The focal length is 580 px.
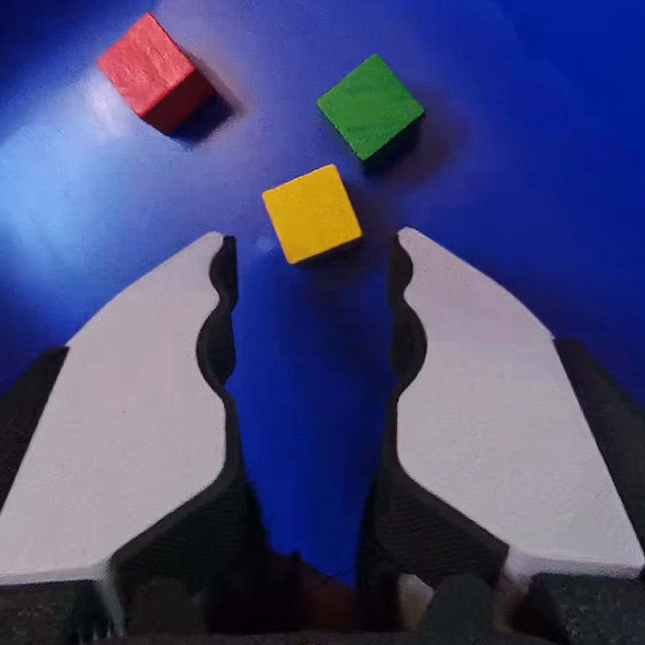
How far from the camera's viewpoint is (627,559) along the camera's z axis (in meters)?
0.07

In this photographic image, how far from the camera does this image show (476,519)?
0.226 feet

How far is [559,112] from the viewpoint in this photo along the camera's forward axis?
158mm

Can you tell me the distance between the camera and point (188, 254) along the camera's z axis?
4.55 inches

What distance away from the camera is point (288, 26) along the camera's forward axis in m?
0.16

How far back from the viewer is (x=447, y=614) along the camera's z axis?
6.0 cm
